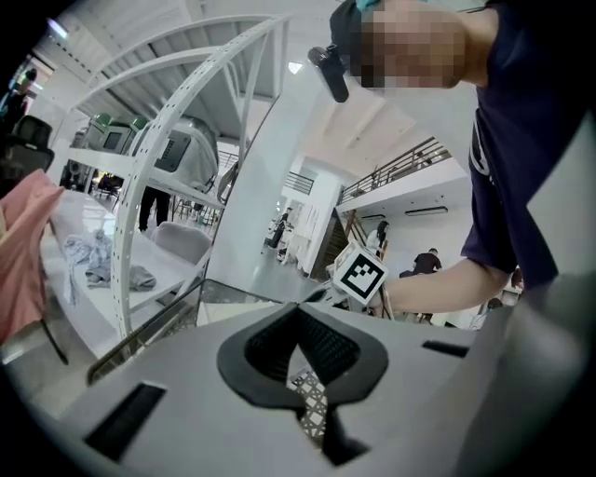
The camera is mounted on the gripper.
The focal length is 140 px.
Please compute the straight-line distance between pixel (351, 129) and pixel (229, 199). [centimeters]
Around 540.5 centimeters

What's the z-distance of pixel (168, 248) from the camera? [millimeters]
Around 737 millimeters

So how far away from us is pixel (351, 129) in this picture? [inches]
Around 159.4 inches

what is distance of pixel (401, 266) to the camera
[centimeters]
Around 320.9 centimeters

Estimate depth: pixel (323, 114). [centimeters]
Around 375.3 centimeters

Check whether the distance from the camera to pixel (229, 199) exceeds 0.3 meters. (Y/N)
Y

